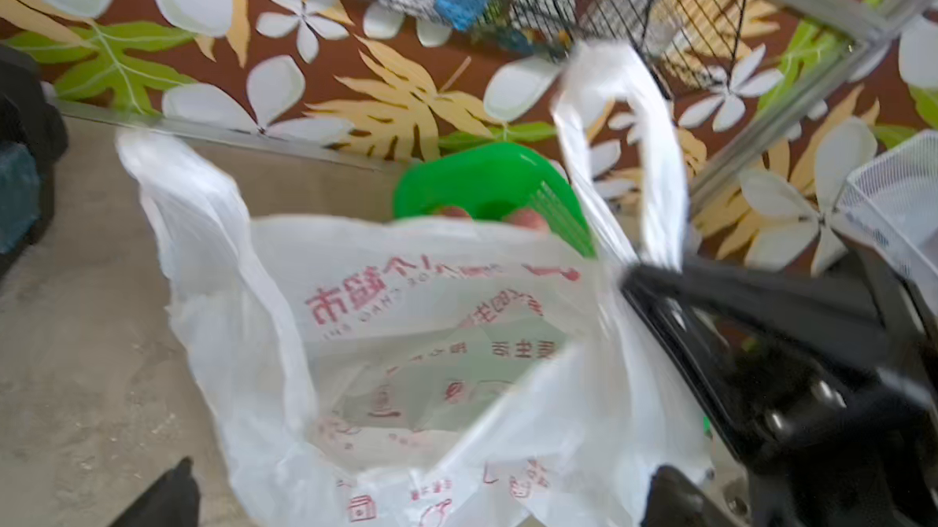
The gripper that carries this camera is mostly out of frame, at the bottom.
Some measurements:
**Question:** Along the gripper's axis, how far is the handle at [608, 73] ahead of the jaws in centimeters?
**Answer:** Approximately 9.7 cm.

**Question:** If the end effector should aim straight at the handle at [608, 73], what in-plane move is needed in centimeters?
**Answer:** Approximately 5.5 cm to the right and 4.8 cm up.

